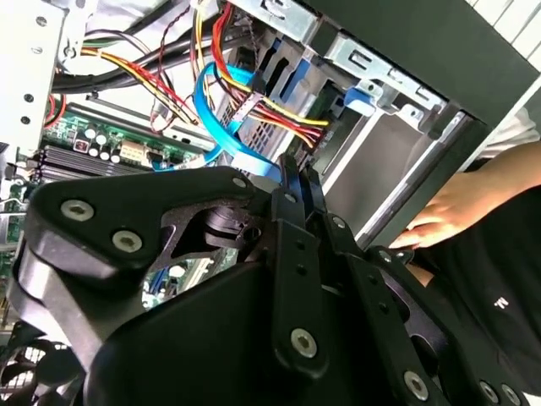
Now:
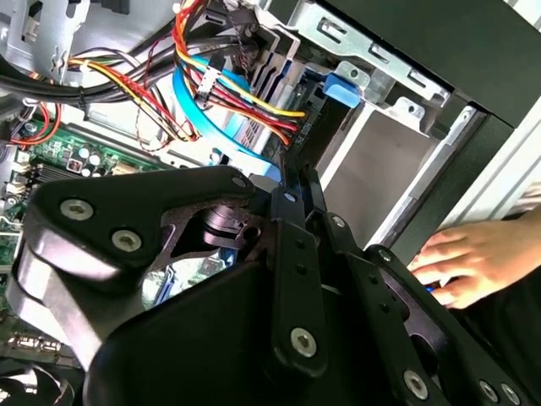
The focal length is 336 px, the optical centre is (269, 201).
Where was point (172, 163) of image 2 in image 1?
[174, 137]
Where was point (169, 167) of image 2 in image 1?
[172, 141]
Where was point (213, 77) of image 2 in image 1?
[256, 99]
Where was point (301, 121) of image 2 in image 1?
[324, 129]
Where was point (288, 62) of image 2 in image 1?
[304, 61]
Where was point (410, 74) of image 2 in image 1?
[418, 91]
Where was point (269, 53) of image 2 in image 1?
[274, 37]
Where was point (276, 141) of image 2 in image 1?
[300, 142]
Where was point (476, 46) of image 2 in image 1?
[472, 69]
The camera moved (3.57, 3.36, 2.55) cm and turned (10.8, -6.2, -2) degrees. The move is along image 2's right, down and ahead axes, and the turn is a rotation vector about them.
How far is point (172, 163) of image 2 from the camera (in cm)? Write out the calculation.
In image 1: (174, 137)
Lens distortion: small
Corrected for the turn = (174, 137) rotated by (-10.8, 6.2, 2) degrees = (215, 199)
Parallax in x = 215 - 172 = 43 px
Pixels from centre = 215 - 269 = -54 px
Depth = (focal length · move right - pixels from centre · move ahead) / parallax = (336 · 3.57 - (-54) · 2.55) / 43 = (1199.52 - (-137.7)) / 43 = 1337.22 / 43 = 31.1 cm
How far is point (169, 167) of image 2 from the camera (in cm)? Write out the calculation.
In image 1: (172, 141)
Lens distortion: small
Corrected for the turn = (172, 141) rotated by (-10.8, 6.2, 2) degrees = (213, 203)
Parallax in x = 213 - 169 = 44 px
Pixels from centre = 213 - 269 = -56 px
Depth = (focal length · move right - pixels from centre · move ahead) / parallax = (336 · 3.57 - (-56) · 2.55) / 44 = (1199.52 - (-142.8)) / 44 = 1342.32 / 44 = 30.5 cm
